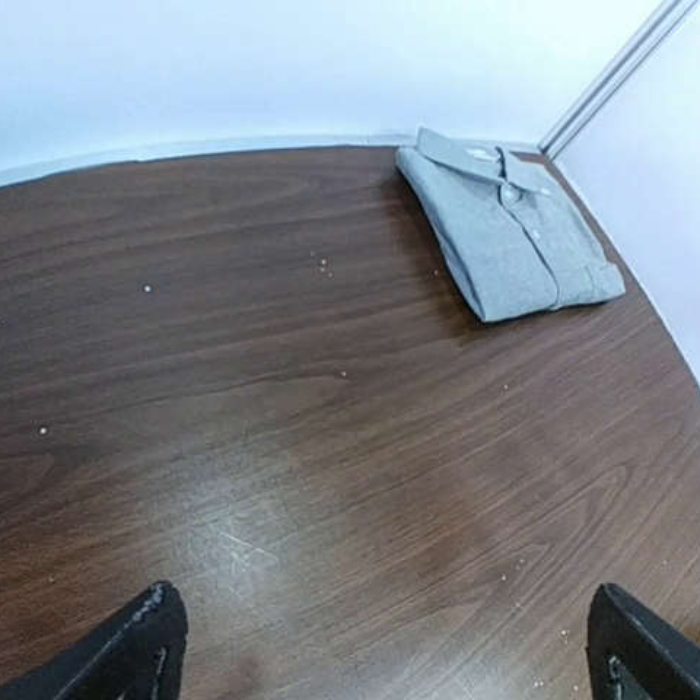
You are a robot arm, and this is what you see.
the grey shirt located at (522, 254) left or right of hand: Right
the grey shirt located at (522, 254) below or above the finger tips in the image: Above
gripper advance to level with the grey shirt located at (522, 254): 0.401 m
